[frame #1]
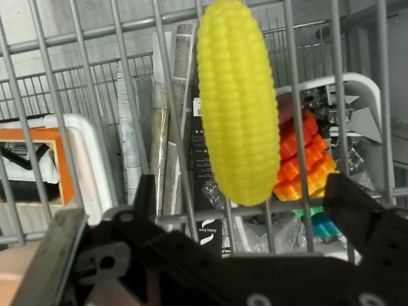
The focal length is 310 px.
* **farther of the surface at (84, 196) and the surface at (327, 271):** the surface at (84, 196)
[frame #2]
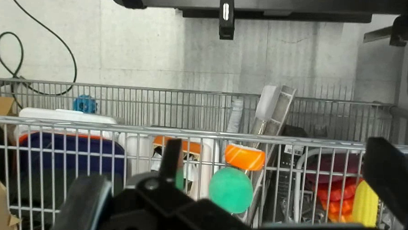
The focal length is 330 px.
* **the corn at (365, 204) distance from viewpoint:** 48.2 cm
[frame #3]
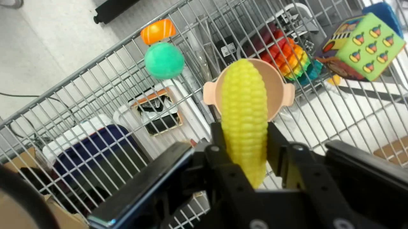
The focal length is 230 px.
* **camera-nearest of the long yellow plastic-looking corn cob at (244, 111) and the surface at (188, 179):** the surface at (188, 179)
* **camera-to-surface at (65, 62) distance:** 112.3 cm
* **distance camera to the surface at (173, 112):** 80.0 cm
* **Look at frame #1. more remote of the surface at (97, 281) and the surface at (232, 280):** the surface at (97, 281)
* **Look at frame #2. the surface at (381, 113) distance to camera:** 115.3 cm
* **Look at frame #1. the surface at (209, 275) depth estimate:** 7.7 cm
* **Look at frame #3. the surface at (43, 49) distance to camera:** 110.5 cm
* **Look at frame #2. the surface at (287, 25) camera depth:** 117.9 cm
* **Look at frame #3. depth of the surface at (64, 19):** 107.6 cm
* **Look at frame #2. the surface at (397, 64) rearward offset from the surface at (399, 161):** 104.1 cm
